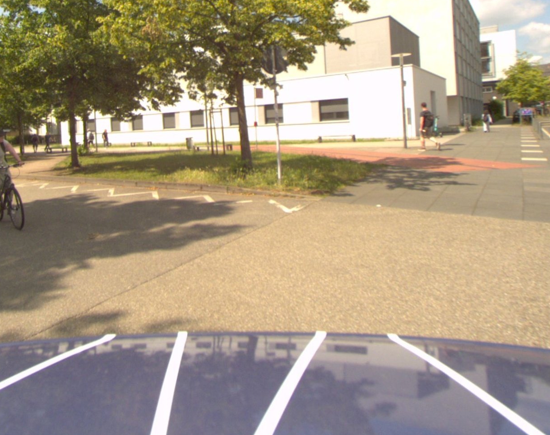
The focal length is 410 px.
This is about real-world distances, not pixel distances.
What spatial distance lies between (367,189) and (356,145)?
49.2 ft

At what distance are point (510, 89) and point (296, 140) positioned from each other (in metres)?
24.6

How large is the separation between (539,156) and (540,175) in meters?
4.89

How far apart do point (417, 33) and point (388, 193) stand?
3104 cm

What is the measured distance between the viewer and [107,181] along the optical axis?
1087 centimetres

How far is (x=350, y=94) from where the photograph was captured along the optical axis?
27.5m

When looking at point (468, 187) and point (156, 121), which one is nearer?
point (468, 187)

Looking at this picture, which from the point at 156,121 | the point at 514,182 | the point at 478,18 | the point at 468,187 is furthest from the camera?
the point at 478,18

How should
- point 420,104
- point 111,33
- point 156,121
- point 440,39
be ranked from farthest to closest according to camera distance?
point 440,39 → point 156,121 → point 420,104 → point 111,33

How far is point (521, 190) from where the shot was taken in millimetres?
9352

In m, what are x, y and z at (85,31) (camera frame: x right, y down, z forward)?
(-6.40, -6.17, 12.05)

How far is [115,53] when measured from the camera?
430 inches

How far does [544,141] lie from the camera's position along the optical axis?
876 inches

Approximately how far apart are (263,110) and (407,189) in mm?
22823

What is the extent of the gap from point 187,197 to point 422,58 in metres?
40.6

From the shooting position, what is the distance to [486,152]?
17490 mm

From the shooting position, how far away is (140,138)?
3699 centimetres

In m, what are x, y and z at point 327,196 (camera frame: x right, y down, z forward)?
(0.93, -0.44, 8.59)

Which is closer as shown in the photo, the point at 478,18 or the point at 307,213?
the point at 307,213

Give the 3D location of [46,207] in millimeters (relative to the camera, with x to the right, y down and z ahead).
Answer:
(-5037, -112, 8369)

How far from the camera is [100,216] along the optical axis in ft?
24.4

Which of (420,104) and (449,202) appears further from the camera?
(420,104)

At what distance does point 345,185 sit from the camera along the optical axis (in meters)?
9.84
